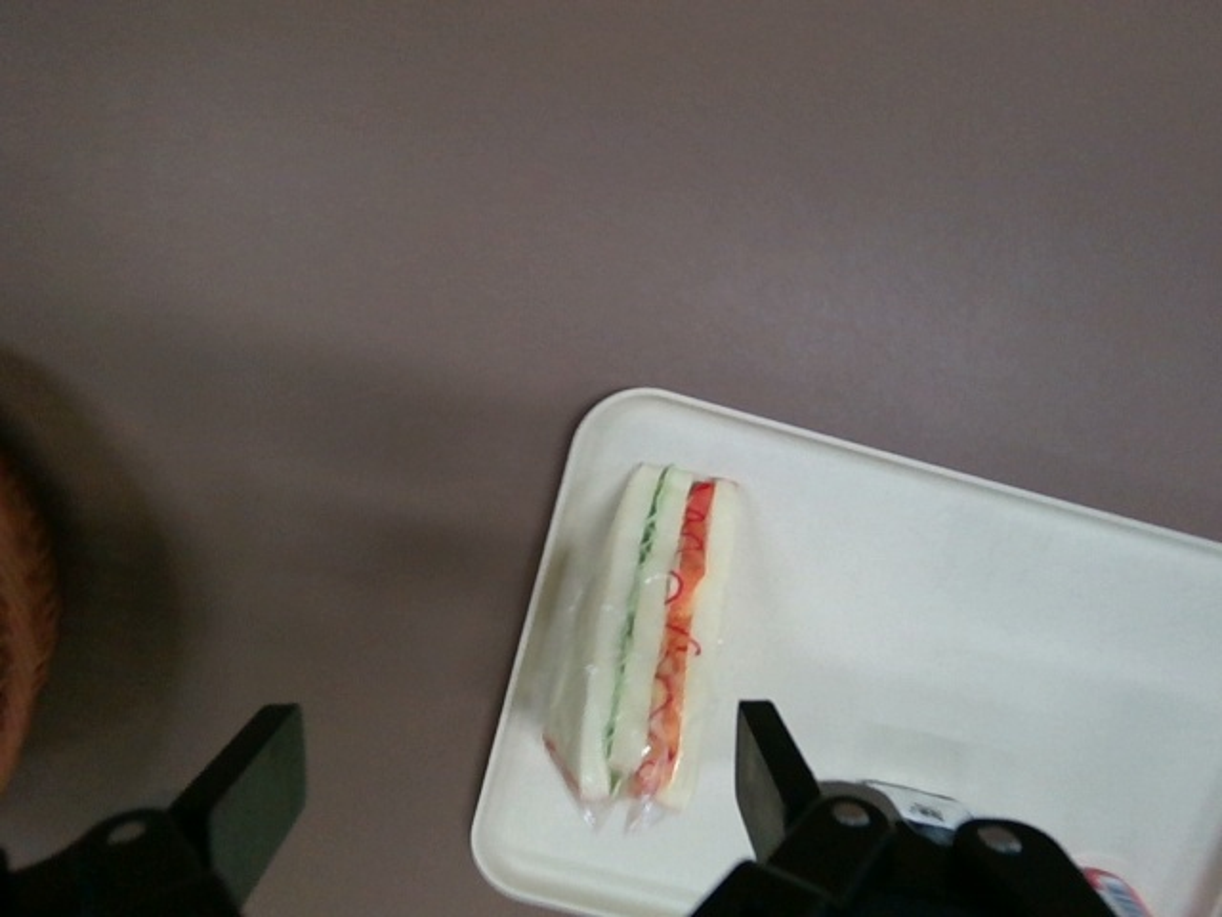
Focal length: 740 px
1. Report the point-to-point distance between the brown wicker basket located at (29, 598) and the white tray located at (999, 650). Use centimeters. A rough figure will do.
~44 cm
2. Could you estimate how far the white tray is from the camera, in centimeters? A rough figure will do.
~37 cm
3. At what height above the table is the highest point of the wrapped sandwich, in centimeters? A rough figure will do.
~10 cm
